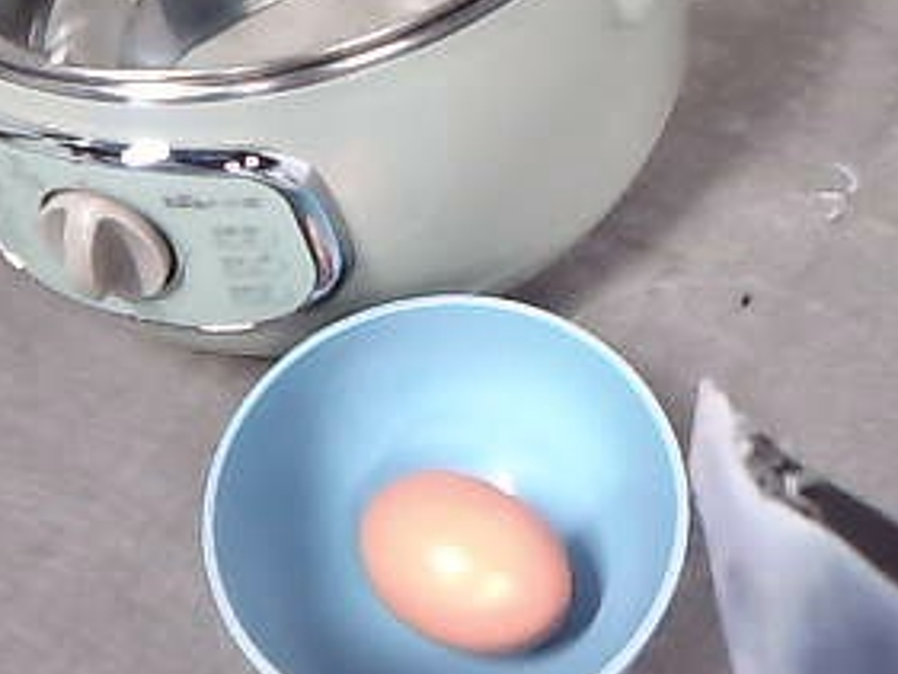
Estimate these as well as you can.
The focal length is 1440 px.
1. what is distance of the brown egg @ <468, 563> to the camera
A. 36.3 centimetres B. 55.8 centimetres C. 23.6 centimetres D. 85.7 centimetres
A. 36.3 centimetres
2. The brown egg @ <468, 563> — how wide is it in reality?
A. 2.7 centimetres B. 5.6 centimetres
B. 5.6 centimetres
